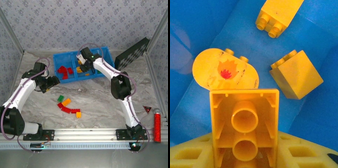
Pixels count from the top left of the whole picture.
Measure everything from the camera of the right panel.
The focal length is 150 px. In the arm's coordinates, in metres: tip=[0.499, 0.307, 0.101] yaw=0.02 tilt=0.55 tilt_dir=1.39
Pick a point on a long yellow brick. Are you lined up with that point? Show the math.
Long yellow brick: pixel (244, 120)
Where the gripper would land: (245, 138)
Gap right in the image ≈ -0.003 m
Gap up in the image ≈ 0.014 m
Image right, in the arm's axes = (cos(yaw), sin(yaw)) = (cos(0.02), sin(0.02)) = (1.000, 0.020)
Image up, in the arm's axes = (-sin(yaw), cos(yaw)) = (-0.020, 1.000)
Move = gap right * image right + gap up * image up = -0.003 * (1.000, 0.020) + 0.014 * (-0.020, 1.000) = (-0.003, 0.014) m
Goal = tip + move = (0.499, 0.307) + (-0.003, 0.014) = (0.496, 0.321) m
Distance to move = sqrt((-0.003)^2 + 0.014^2) = 0.014 m
Lined up (within 0.02 m)? 0.014 < 0.02, so yes
